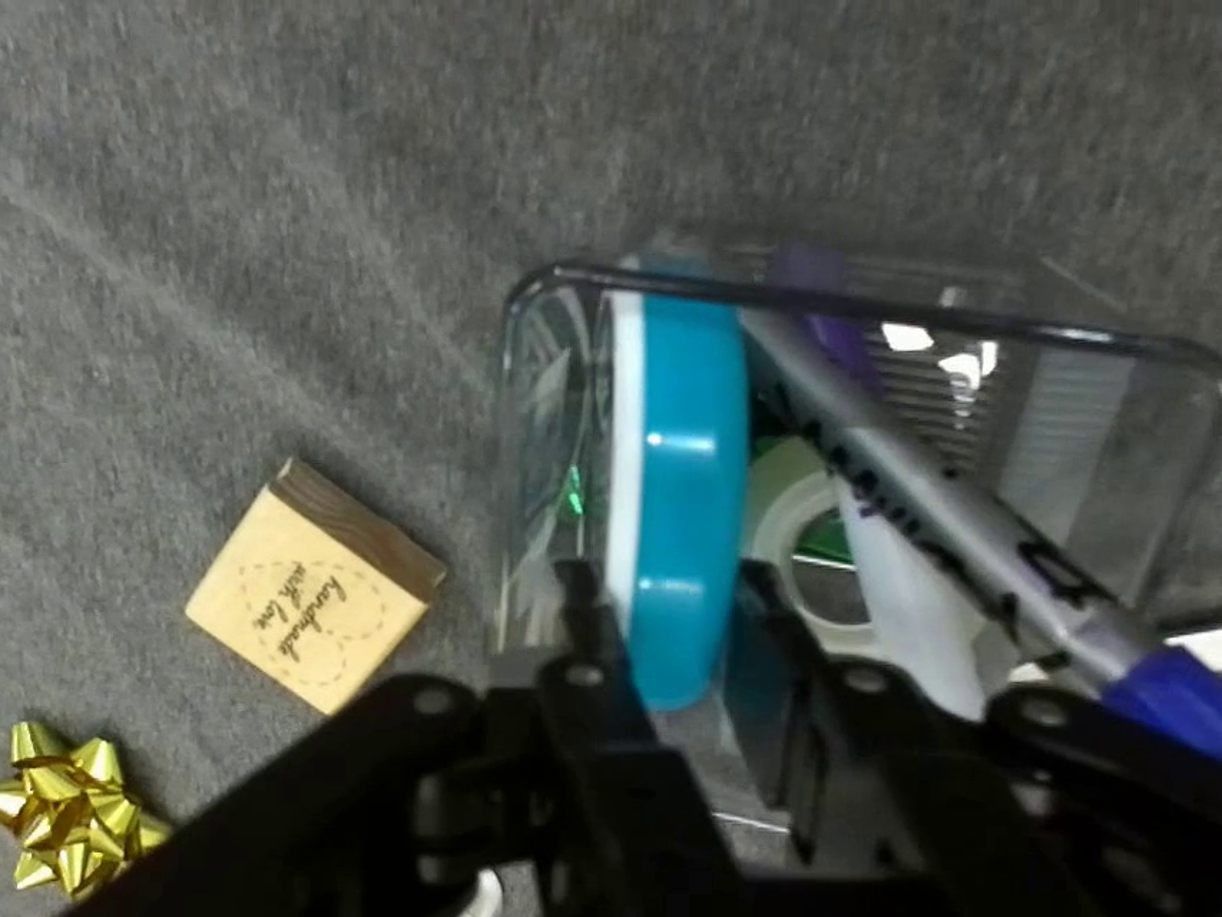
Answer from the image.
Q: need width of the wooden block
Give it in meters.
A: 0.051 m
